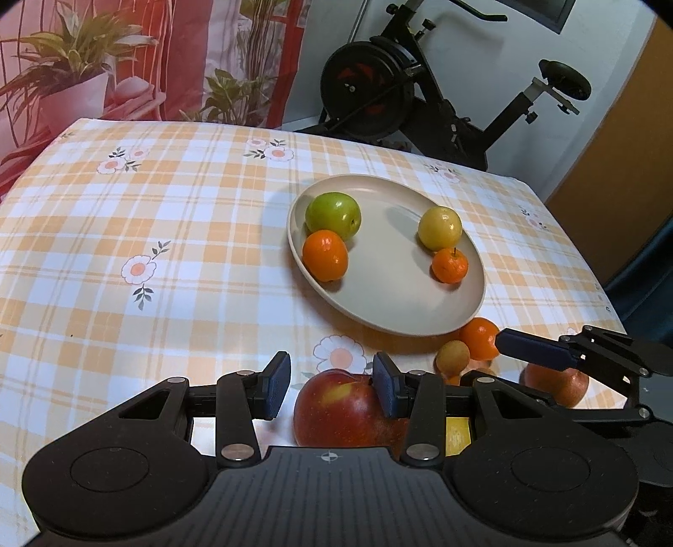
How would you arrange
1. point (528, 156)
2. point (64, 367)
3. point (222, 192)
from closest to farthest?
point (64, 367) < point (222, 192) < point (528, 156)

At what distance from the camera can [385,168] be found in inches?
16.30

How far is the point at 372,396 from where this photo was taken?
0.143m

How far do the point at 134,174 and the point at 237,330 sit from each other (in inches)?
9.02

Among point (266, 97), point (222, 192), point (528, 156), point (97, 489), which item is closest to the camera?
point (97, 489)

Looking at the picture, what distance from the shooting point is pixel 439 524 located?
0.130 feet

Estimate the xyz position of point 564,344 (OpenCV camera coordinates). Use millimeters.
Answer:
(149, 38, 156)

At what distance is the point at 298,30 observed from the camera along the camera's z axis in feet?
2.311

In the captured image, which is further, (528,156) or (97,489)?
(528,156)

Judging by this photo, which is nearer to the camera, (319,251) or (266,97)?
(319,251)

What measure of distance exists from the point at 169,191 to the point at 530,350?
0.346 meters

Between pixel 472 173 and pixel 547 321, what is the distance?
1.011 feet

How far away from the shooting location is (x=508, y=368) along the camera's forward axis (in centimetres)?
25.5

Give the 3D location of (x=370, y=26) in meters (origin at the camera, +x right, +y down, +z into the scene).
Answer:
(0.208, -1.297, 1.173)

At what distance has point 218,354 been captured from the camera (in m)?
0.204

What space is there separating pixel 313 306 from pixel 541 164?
1.396m

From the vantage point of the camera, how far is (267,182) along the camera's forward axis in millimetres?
329

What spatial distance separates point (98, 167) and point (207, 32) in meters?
0.462

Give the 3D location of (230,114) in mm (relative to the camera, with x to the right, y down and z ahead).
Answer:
(-270, -466, 741)

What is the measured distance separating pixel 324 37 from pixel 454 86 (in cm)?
65.5

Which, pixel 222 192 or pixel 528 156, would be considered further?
pixel 528 156

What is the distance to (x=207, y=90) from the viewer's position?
61.6 cm

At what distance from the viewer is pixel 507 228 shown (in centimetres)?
40.8
